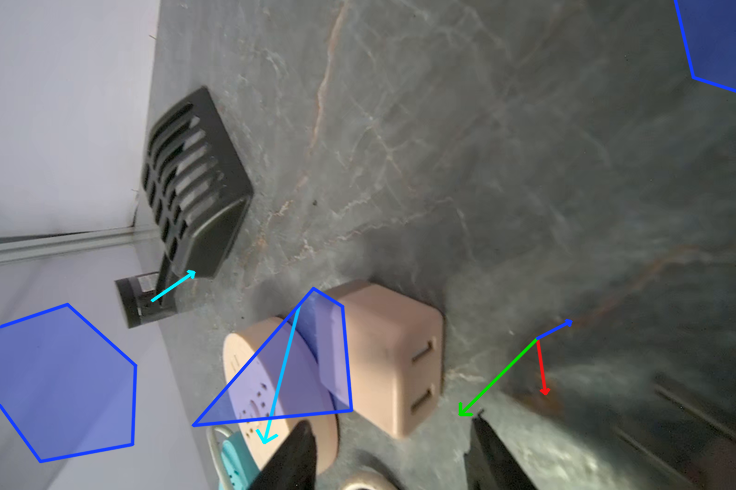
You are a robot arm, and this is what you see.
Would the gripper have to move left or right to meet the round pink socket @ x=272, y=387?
left
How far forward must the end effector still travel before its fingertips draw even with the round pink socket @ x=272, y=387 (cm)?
5.7
